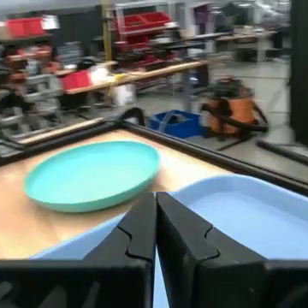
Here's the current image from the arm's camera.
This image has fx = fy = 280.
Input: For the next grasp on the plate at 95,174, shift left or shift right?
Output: left
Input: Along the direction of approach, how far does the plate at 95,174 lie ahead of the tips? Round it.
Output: 40 cm
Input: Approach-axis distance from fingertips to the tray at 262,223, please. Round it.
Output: 18 cm
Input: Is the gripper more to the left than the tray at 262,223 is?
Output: yes
